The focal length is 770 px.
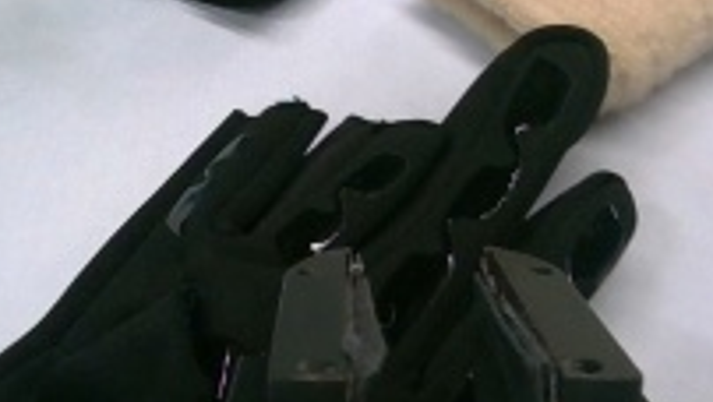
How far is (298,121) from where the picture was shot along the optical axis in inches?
7.69

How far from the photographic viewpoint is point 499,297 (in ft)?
0.297

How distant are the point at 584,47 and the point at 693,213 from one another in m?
0.043

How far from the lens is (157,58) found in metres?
0.229

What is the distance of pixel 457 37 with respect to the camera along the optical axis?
0.213 metres

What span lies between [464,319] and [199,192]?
0.072 meters

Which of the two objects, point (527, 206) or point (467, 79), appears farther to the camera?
point (467, 79)

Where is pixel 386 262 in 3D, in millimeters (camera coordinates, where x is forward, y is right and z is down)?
(152, 6, 12)

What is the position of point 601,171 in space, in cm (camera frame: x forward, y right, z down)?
(16.6, 5.3, -0.6)

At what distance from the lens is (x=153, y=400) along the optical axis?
0.143 metres

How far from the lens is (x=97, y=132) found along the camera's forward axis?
21.3 cm

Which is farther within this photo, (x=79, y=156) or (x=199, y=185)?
(x=79, y=156)

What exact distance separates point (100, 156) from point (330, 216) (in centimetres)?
7.6

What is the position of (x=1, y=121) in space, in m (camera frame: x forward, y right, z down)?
(0.222, -0.102, -0.023)

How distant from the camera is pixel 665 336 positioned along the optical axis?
150 mm

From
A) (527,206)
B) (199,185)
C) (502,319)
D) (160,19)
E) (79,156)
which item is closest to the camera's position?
(502,319)

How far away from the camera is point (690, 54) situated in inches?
7.00

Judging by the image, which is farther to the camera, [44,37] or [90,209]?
[44,37]

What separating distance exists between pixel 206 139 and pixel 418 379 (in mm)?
95

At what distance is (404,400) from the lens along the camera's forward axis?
128mm

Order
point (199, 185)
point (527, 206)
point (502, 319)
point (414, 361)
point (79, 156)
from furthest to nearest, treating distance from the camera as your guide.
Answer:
point (79, 156) → point (199, 185) → point (527, 206) → point (414, 361) → point (502, 319)

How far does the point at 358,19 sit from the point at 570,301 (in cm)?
15.3

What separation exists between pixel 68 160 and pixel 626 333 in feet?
0.487
